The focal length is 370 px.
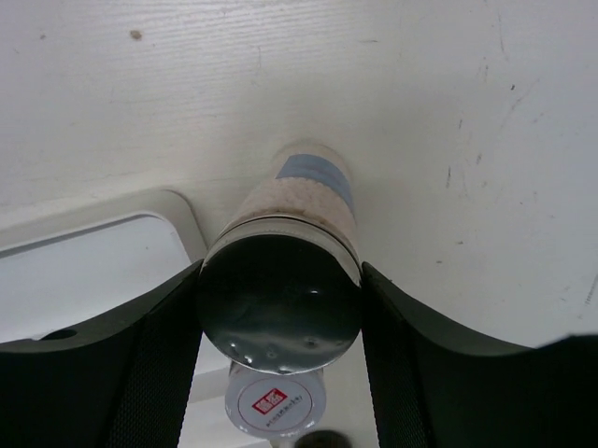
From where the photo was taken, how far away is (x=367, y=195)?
269 millimetres

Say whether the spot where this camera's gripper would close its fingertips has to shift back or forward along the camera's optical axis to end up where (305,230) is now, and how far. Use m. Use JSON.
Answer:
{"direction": "back", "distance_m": 0.024}

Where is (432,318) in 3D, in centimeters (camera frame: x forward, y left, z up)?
(8.9, -3.3, -2.2)

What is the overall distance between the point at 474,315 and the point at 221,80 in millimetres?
276

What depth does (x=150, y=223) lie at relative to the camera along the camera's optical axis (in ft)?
0.858

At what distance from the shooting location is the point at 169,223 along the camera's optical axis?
0.223 metres

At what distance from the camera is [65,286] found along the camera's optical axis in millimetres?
278

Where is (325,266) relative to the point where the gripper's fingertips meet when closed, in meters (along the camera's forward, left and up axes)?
(-0.030, -0.015, 0.005)

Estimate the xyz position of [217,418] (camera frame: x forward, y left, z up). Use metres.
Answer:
(0.343, 0.078, -0.179)

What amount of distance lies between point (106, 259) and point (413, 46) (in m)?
0.260

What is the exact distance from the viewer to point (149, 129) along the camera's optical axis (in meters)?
0.243

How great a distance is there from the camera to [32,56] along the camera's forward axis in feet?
0.731

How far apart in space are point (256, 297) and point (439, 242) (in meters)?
0.208

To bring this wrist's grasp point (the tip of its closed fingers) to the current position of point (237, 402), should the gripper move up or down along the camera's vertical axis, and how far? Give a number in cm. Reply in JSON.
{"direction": "down", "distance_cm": 8.6}

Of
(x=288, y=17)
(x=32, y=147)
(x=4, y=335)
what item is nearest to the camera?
(x=288, y=17)

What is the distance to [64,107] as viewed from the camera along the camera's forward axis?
23.5 centimetres

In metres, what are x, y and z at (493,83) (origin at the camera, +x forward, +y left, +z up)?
(0.243, -0.130, 0.098)

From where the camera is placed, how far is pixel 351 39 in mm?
228

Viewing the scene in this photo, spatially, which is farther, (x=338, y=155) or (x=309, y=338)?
(x=338, y=155)

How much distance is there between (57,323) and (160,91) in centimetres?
20.3

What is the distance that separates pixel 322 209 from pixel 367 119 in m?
0.126

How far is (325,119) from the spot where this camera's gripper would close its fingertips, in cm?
13.5

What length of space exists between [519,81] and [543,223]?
0.369ft

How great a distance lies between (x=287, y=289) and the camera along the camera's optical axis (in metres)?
0.119

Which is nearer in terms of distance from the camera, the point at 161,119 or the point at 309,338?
the point at 309,338

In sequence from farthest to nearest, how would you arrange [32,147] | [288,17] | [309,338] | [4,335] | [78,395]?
[4,335] > [32,147] > [288,17] > [309,338] > [78,395]

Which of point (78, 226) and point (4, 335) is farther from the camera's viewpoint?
point (4, 335)
